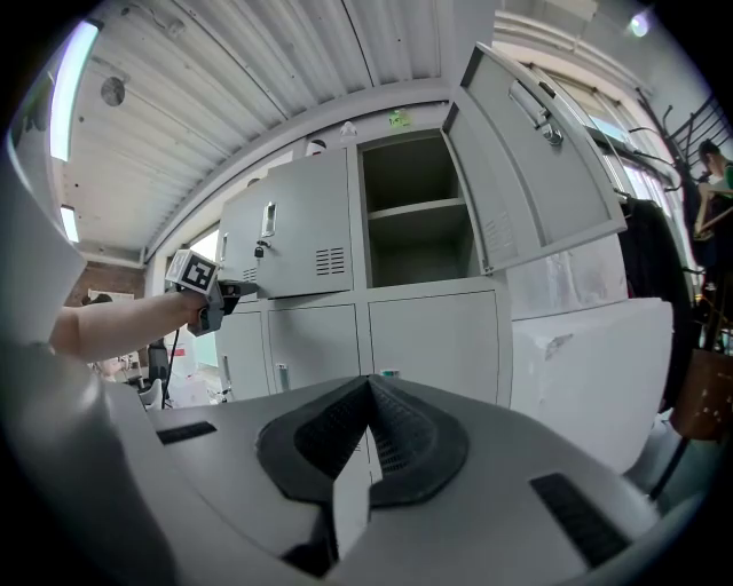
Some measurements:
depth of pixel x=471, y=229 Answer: 43.9 centimeters
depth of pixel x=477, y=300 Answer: 30.6 centimeters
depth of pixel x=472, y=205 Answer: 31.7 centimeters
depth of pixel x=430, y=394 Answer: 8.0 centimeters
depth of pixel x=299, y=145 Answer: 104.2 centimeters
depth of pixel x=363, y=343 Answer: 36.1 centimeters
